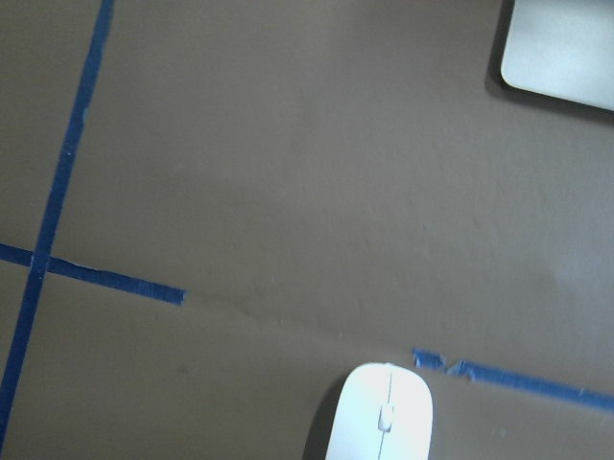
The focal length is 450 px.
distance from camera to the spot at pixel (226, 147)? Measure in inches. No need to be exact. 11 inches
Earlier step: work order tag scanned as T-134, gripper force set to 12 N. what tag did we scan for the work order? T-134
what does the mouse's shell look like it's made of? It looks like smooth plastic.
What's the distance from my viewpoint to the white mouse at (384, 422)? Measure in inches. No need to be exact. 10 inches
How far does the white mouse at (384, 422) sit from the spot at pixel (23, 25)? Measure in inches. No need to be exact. 13 inches
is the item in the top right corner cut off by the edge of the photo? Yes, it runs out of the frame.
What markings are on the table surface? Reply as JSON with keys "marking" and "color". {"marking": "tape-like lines", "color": "blue"}
